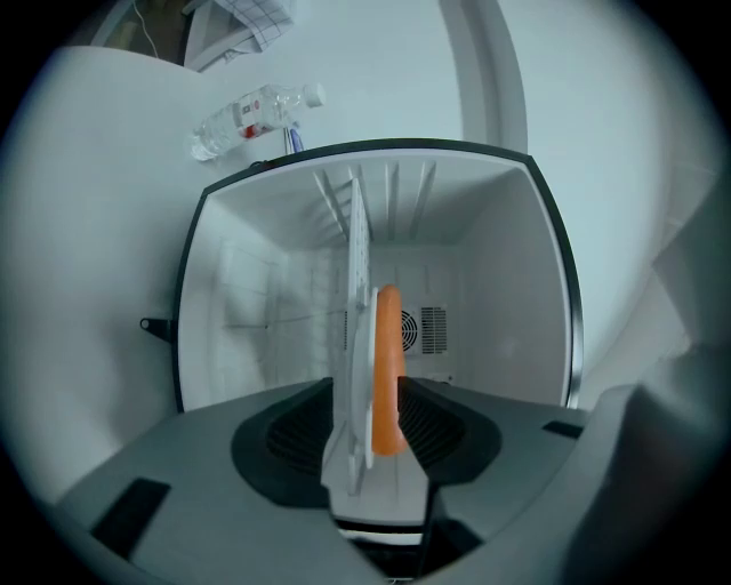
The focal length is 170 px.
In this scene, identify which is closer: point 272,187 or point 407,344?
point 272,187

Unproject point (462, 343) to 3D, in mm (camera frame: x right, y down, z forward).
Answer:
(183, 97, 299)

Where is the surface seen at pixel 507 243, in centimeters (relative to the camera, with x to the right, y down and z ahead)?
(17.8, -6.2, 17.8)

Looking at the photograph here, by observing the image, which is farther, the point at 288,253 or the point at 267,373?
the point at 288,253

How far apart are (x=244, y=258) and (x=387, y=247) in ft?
0.879

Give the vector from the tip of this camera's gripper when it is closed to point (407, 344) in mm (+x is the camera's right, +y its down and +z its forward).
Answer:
(68, 42, 199)

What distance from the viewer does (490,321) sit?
0.221 meters

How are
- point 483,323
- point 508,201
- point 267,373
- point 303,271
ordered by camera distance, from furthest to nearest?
point 303,271, point 267,373, point 483,323, point 508,201

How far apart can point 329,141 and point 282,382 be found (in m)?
0.736

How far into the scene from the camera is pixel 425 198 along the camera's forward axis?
208 mm

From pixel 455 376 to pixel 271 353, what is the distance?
0.361 metres

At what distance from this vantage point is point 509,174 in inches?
5.65

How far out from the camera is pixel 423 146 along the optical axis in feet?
0.472

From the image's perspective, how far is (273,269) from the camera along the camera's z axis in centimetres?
33.2

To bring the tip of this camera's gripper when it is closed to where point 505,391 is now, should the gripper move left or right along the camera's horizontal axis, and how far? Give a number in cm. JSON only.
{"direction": "right", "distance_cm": 17.3}

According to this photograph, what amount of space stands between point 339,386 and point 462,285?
31.1 cm

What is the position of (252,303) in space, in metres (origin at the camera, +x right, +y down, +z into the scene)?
(-0.200, 0.018, 0.273)

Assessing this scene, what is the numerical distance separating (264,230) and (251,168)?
118 millimetres

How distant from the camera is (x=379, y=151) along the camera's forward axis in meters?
0.148

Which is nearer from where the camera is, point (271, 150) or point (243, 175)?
point (243, 175)

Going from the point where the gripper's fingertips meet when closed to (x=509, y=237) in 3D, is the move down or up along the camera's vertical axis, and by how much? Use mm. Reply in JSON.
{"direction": "up", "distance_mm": 123}

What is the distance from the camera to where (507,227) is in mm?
173

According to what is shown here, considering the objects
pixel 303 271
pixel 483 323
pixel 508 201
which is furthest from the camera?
pixel 303 271

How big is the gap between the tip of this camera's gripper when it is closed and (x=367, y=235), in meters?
0.208

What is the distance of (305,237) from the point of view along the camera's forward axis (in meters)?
0.305

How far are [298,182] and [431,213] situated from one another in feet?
0.620

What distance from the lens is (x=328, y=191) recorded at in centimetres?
19.5
